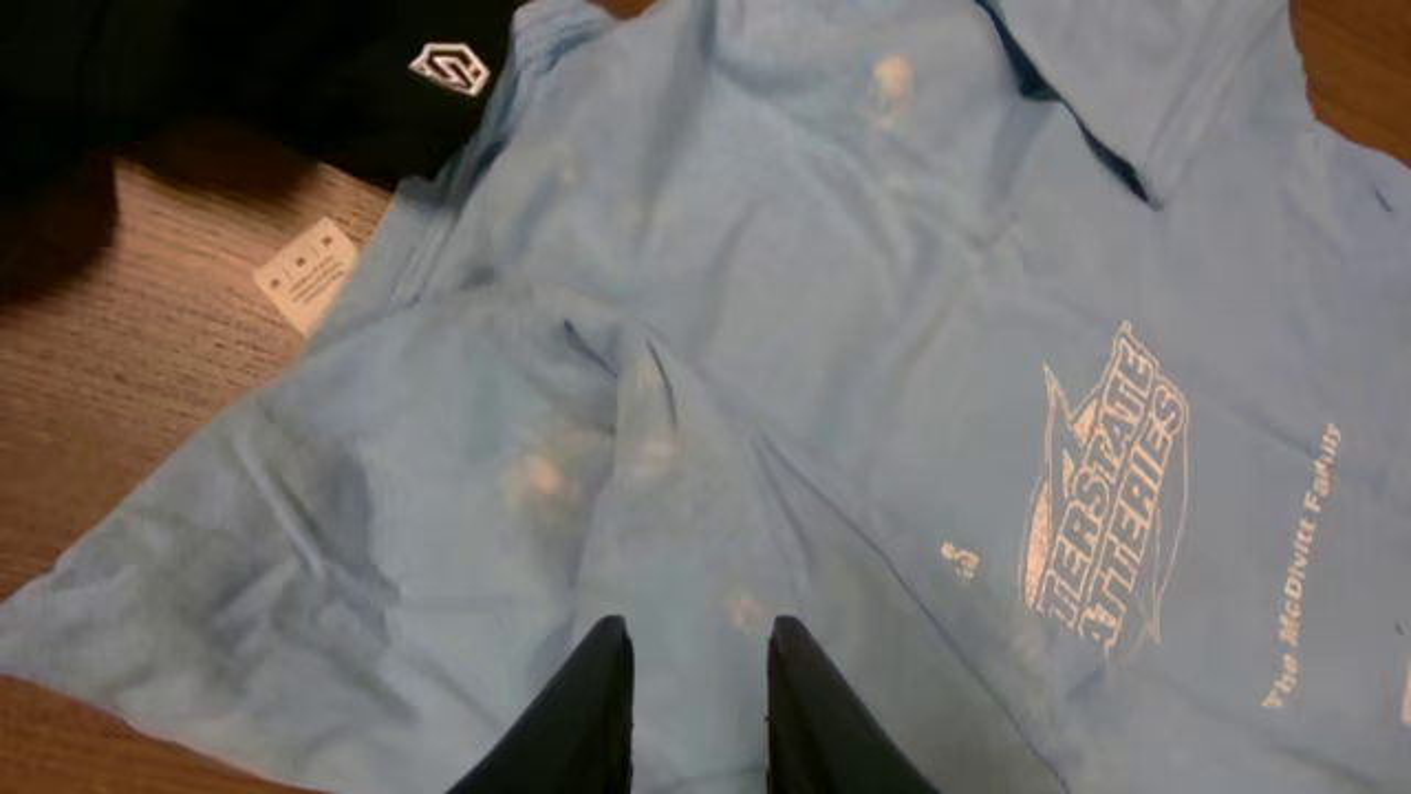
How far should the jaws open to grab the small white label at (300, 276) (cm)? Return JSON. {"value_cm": 2.5}
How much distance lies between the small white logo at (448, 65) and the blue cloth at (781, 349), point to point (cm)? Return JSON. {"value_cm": 12.0}
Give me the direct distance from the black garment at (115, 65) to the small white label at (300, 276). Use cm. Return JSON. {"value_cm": 5.8}
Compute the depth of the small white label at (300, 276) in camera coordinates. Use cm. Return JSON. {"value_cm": 19.3}
